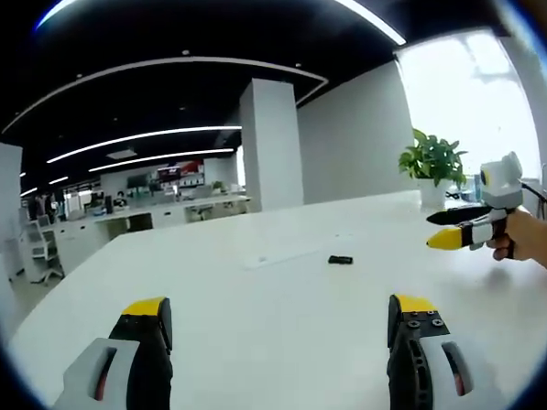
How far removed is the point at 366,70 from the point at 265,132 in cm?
189.9

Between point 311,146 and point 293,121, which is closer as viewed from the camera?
point 293,121

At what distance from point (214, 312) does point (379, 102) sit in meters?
2.984

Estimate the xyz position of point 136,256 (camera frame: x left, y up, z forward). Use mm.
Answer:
(337, -125, 376)

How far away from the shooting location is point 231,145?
16.909ft

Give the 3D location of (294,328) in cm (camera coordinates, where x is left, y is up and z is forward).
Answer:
(-2.0, -11.7, 15.8)

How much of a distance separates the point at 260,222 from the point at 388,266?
0.455 metres

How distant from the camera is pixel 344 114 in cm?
283.1

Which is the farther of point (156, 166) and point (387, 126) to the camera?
point (156, 166)

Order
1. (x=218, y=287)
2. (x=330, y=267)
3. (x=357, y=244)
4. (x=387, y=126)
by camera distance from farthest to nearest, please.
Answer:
(x=387, y=126)
(x=357, y=244)
(x=330, y=267)
(x=218, y=287)

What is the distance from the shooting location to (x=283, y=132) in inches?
105.68

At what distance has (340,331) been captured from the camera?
14.2cm

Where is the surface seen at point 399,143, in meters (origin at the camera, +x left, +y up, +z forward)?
(-1.629, 0.807, 2.031)

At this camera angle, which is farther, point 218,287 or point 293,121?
point 293,121

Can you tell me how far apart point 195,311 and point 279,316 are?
9.9 centimetres

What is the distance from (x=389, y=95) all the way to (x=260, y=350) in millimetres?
2952

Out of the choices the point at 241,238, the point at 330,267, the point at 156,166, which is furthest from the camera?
the point at 156,166

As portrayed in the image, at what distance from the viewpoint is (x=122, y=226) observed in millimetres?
1829

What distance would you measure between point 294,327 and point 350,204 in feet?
2.482

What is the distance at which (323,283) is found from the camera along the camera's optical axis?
235 millimetres

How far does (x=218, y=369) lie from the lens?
107 millimetres

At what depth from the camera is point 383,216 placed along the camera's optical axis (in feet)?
1.821

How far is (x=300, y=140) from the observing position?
4020mm
